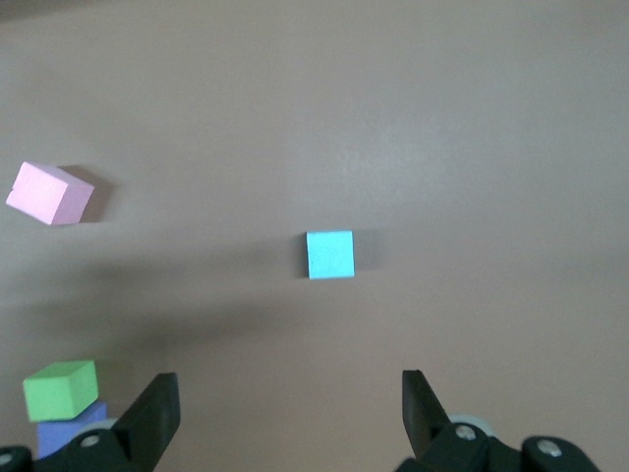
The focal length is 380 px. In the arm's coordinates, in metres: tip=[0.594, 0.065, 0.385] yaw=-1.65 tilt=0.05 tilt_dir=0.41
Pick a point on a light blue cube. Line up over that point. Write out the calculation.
Light blue cube: at (330, 248)
Spot straight below the gripper: (312, 265)
Gap right in the picture ≈ 0.024 m
Gap up in the picture ≈ 0.022 m
Picture right, in the arm's axes = (cos(yaw), sin(yaw)) = (cos(-1.65), sin(-1.65)) = (-0.079, -0.997)
Picture up, in the arm's axes = (-sin(yaw), cos(yaw)) = (0.997, -0.079)
Move = gap right × picture right + gap up × picture up = 0.024 × (-0.079, -0.997) + 0.022 × (0.997, -0.079) = (0.020, -0.026) m
Goal = tip + move = (0.594, 0.065) + (0.020, -0.026) = (0.614, 0.039) m
Distance to move = √(0.020² + (-0.026)²) = 0.033 m
Lined up before moving (within 0.02 m)? 0.033 ≥ 0.02, so no
